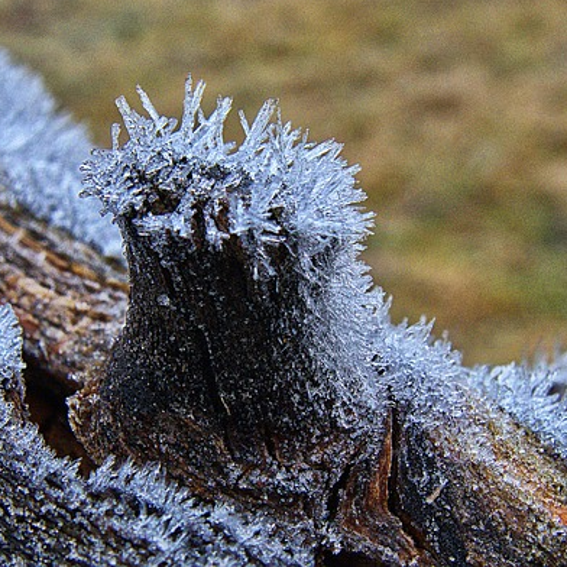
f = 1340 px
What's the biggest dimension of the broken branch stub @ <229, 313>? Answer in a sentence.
The longest visible dimension of the broken branch stub @ <229, 313> is 1.7 in.
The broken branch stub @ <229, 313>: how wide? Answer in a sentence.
The span of the broken branch stub @ <229, 313> from edge to edge is 1.0 in.
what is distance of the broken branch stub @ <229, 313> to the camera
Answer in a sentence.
The estimated depth of the broken branch stub @ <229, 313> from the camera is 5.4 in.
